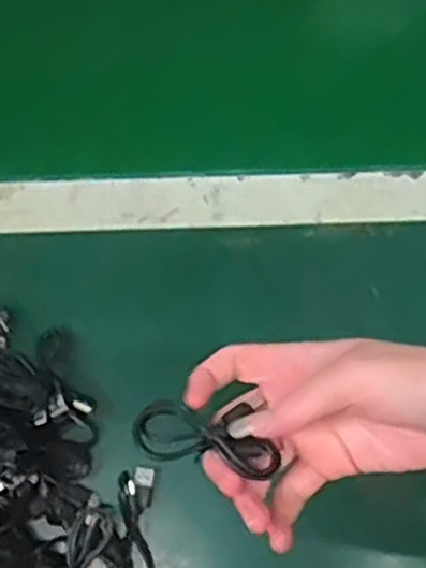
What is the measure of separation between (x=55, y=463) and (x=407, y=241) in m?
0.295

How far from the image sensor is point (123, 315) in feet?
1.911

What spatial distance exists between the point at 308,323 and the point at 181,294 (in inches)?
3.72

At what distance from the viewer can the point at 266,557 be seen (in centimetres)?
52.3

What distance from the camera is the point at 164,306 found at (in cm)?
58.1

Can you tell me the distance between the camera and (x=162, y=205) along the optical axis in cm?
58.8

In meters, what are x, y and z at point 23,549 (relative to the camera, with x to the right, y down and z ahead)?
(-0.121, 0.169, 0.482)

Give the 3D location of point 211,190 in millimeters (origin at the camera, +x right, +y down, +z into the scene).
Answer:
(-1, -69, 595)

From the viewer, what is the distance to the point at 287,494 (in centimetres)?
36.0

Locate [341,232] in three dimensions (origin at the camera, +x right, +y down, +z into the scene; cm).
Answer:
(9.3, -3.7, 58.4)

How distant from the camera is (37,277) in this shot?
0.578 meters

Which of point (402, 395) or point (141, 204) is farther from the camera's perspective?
point (141, 204)

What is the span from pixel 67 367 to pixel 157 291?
0.089 metres

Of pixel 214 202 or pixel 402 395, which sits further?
pixel 214 202

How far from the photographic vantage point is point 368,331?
0.572 meters

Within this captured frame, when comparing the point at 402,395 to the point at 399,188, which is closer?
the point at 402,395

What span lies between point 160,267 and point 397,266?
172mm

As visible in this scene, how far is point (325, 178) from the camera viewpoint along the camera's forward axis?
0.599 meters

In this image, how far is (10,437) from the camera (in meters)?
0.502

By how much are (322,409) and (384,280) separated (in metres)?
0.258

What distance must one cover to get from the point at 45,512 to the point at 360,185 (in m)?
0.326
